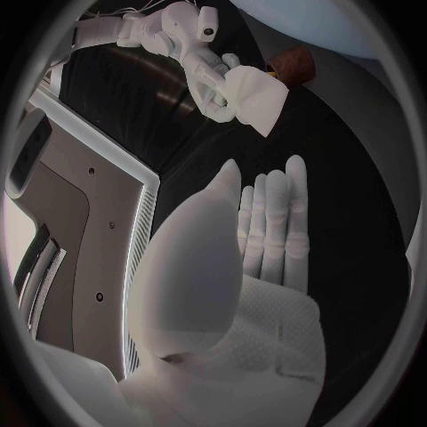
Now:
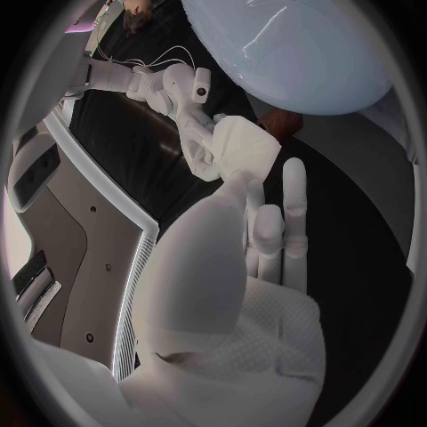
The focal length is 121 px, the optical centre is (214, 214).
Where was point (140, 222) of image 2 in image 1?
[140, 176]
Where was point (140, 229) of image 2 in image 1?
[141, 183]
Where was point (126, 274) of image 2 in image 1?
[130, 229]
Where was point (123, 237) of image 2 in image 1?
[124, 193]
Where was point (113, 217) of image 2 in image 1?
[112, 175]
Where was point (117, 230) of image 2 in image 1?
[118, 187]
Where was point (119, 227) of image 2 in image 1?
[119, 183]
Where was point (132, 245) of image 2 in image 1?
[133, 199]
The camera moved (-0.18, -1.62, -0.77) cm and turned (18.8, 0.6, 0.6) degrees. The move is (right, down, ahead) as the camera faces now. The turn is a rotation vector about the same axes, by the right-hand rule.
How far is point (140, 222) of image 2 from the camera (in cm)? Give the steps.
In image 1: (140, 176)
Lens distortion: too large to triangulate
Depth ~ 138.7 cm
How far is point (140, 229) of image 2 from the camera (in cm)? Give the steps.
In image 1: (141, 183)
Lens distortion: too large to triangulate
Depth ~ 136.5 cm
